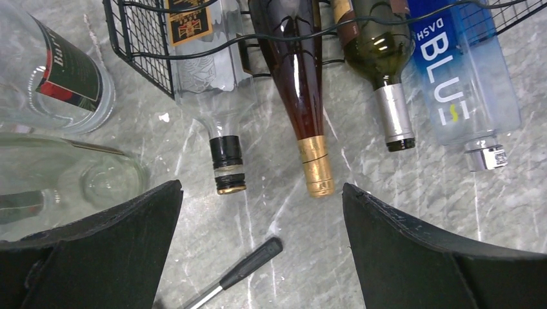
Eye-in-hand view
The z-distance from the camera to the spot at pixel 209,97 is 0.253 m.
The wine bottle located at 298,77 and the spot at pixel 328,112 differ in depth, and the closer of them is the wine bottle located at 298,77.
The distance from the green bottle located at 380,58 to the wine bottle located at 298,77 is 0.086 m.
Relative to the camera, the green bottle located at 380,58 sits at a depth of 0.280 m.
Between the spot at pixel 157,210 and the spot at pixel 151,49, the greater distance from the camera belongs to the spot at pixel 151,49.
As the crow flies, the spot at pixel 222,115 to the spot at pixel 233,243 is 0.154 m.
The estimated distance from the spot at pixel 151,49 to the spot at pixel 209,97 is 0.138 m.
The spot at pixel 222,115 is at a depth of 0.262 m.
